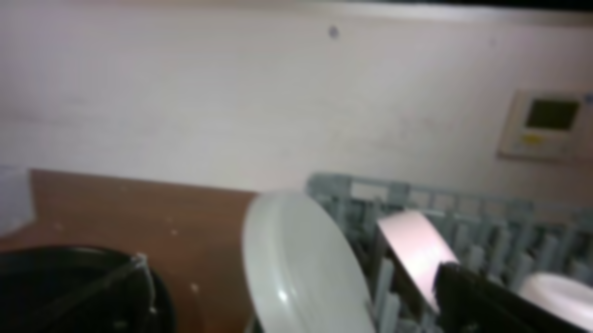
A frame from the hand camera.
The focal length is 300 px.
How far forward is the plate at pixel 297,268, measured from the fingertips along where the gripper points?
10 centimeters

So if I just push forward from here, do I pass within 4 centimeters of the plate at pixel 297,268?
Nope

